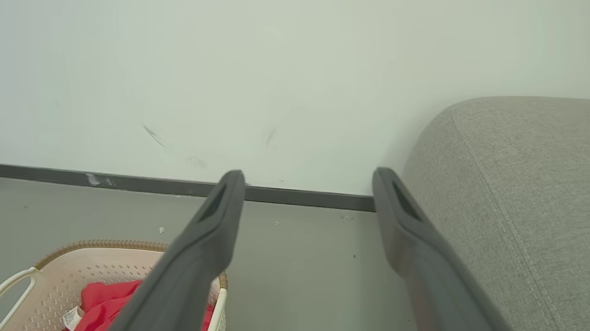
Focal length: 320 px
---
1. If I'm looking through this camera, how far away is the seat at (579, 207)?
26 cm.
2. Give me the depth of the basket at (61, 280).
48 cm.
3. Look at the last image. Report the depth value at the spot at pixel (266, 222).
72 cm.
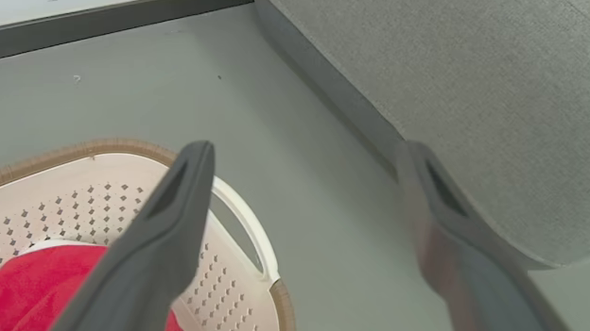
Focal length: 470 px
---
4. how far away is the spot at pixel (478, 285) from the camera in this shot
7 cm.
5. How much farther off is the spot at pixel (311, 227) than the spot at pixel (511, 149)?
12 cm.
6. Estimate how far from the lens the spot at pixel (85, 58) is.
59 cm.
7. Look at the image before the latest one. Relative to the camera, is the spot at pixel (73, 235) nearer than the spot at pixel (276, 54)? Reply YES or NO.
NO.
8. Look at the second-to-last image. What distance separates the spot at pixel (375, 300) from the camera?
58 cm.
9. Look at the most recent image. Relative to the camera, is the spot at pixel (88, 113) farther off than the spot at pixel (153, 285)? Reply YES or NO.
YES.
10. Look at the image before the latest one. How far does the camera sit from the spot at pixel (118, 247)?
48 cm.
